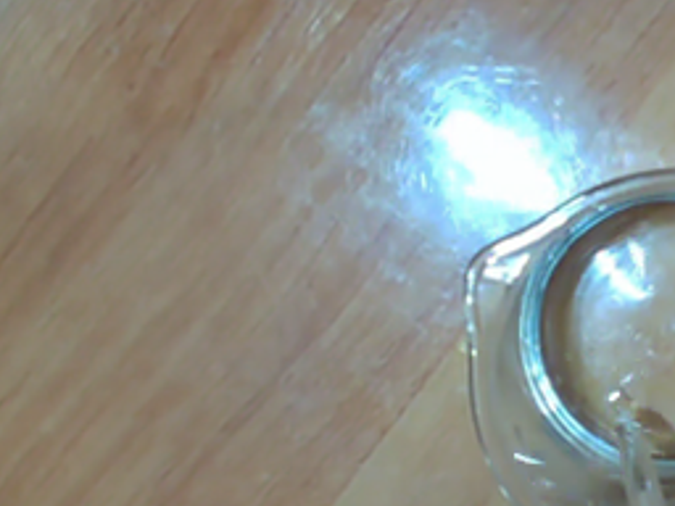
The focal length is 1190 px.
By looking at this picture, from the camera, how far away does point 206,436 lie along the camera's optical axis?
345 millimetres

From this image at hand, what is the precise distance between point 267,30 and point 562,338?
0.117 meters

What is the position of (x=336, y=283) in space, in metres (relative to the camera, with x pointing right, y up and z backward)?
(0.000, -0.008, -0.334)

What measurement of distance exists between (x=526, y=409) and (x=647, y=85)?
0.302 feet

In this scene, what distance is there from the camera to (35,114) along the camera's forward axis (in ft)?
1.161

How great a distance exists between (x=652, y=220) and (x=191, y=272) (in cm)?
13.0

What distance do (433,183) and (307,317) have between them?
0.052 metres

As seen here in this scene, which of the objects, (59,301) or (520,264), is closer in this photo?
(520,264)

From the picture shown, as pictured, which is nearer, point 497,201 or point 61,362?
point 497,201

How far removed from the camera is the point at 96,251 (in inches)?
13.81

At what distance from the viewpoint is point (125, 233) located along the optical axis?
1.143ft

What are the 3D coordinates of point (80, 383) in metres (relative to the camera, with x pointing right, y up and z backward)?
(-0.074, -0.038, -0.353)

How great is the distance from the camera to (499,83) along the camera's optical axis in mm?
322

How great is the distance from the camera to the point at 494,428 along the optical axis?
318 mm

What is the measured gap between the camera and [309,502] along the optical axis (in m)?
0.338

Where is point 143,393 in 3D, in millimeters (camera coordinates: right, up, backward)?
(-55, -41, -349)

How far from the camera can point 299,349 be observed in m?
0.337

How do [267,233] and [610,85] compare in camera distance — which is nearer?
[610,85]

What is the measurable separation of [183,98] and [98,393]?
0.288 feet

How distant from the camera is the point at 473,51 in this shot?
323 mm
